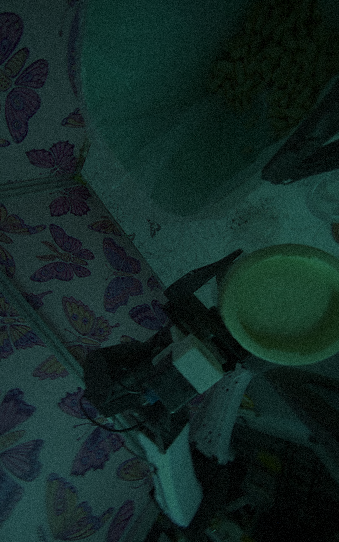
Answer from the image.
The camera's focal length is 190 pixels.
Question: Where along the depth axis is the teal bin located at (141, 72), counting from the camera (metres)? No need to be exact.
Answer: About 0.24 m.

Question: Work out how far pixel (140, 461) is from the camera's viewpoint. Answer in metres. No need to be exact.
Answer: About 0.60 m.

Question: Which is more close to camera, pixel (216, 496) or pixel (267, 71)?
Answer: Pixel (267, 71).

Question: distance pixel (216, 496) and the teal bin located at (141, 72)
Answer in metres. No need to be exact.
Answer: About 0.66 m.

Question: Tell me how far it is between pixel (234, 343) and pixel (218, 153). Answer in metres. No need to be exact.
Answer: About 0.33 m.

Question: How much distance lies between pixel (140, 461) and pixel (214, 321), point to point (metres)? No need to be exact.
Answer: About 0.67 m.

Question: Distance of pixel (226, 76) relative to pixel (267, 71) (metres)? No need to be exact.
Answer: About 0.06 m.

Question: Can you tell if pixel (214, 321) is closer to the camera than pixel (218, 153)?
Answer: Yes.

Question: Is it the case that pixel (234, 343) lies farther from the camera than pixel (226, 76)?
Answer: No.

